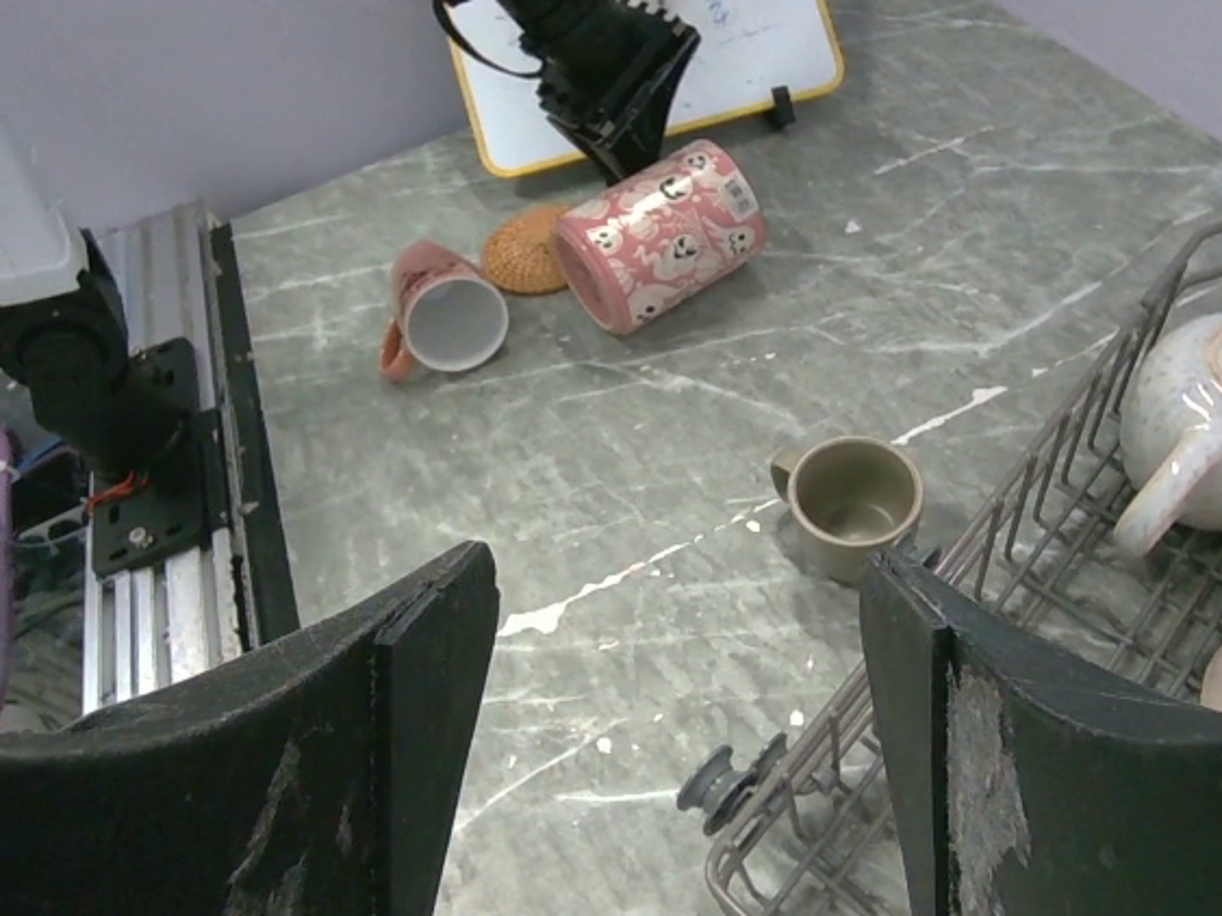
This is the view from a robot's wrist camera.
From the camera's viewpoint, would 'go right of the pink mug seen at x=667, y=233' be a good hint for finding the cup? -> no
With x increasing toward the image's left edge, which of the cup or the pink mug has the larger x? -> the cup
